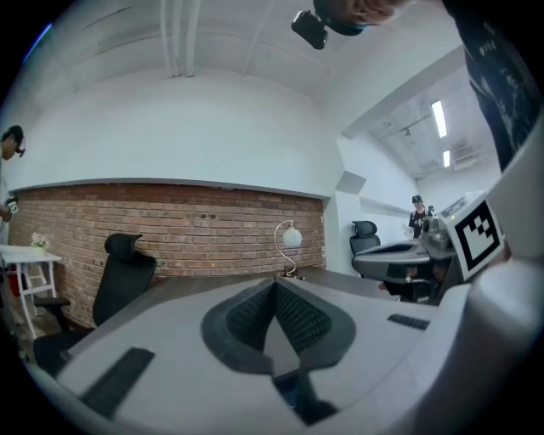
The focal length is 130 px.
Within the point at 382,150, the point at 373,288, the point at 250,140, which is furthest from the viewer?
the point at 382,150

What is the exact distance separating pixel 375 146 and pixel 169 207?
10.566 ft

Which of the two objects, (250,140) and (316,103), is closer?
(250,140)

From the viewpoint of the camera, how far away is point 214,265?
819mm

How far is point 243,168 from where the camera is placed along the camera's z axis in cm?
87.7

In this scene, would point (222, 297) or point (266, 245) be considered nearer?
point (222, 297)

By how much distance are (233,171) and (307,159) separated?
686 mm

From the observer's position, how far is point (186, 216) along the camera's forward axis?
0.801 metres

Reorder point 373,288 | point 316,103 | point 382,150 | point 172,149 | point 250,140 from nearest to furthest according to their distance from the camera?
point 373,288, point 172,149, point 250,140, point 316,103, point 382,150

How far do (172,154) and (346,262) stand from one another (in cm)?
161.4

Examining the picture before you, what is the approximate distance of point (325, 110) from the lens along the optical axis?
49.35 inches

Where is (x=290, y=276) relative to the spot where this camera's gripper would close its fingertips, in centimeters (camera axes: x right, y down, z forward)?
(11.0, 32.5, 65.3)

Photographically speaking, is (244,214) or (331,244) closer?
(244,214)

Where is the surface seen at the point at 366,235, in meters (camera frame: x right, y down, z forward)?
(0.883, 0.176, 1.024)

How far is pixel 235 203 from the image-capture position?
0.944 metres

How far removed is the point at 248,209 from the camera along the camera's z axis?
973 millimetres

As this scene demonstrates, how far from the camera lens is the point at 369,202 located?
4.868 ft

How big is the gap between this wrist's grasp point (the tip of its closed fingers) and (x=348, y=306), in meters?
0.478

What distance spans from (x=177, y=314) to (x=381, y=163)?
3.067 meters

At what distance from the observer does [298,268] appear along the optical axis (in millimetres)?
1025

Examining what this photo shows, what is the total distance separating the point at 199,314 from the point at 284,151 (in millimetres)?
1189

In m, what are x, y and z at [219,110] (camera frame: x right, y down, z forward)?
(-0.448, -0.919, 0.875)

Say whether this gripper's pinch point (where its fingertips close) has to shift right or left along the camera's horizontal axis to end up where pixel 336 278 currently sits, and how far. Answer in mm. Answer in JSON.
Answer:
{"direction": "right", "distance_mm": 397}

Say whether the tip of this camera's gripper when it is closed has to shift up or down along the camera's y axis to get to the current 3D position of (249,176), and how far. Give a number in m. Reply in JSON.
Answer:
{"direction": "up", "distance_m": 0.344}

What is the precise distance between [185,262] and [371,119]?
1.985 m

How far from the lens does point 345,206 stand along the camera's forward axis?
111.9 cm

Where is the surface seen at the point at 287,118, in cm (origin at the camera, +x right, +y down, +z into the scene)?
(16.6, -101.6, 112.5)
